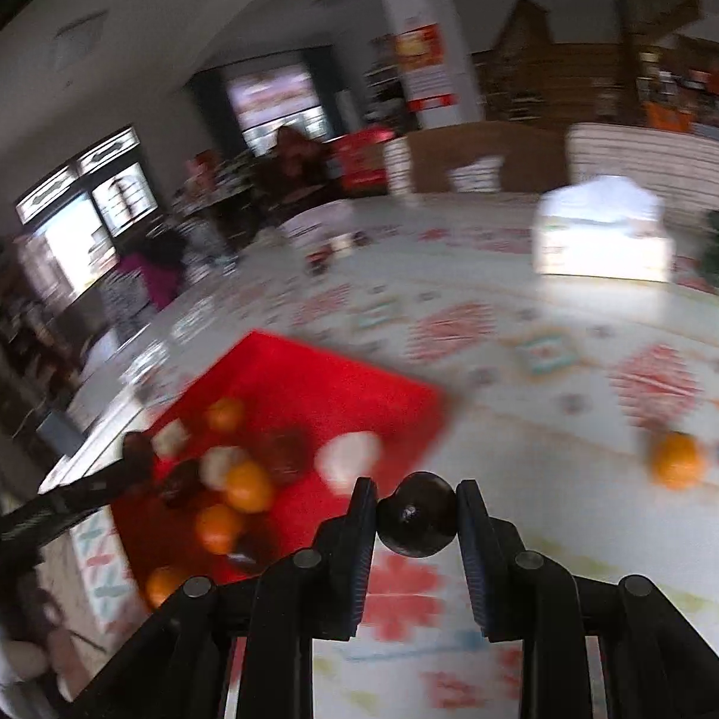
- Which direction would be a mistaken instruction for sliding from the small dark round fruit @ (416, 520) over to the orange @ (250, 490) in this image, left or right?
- right
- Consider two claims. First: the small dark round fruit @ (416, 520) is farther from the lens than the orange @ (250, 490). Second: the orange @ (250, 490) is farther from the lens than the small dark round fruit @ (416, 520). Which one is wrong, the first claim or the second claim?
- the first claim
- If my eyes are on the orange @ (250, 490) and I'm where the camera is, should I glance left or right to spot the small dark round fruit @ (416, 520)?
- right
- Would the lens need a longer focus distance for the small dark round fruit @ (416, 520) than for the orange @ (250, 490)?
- no
